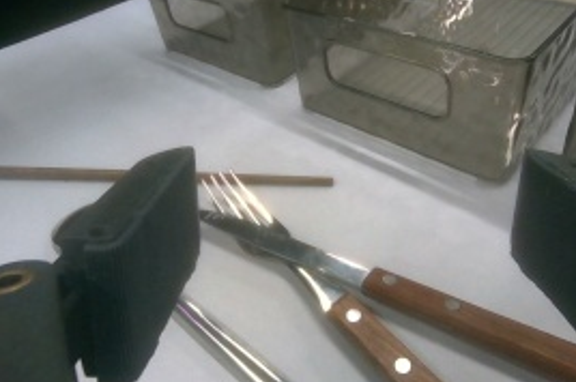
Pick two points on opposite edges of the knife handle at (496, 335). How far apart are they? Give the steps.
Actual size ≈ 1.3 cm
Opposite edges: (491, 350), (504, 318)
Apparent size = √((504 - 491)² + (350 - 318)²) = 35 px
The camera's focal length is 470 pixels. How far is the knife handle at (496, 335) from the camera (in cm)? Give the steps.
Distance from the camera = focal length × actual size / apparent size = 470 × 1.3 / 35 = 17.5 cm
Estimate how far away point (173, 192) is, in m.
0.08
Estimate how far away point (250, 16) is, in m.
0.32
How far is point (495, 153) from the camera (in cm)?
23.9
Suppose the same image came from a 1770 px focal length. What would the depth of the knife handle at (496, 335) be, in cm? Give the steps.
Distance from the camera = focal length × actual size / apparent size = 1770 × 1.3 / 35 = 65.7 cm
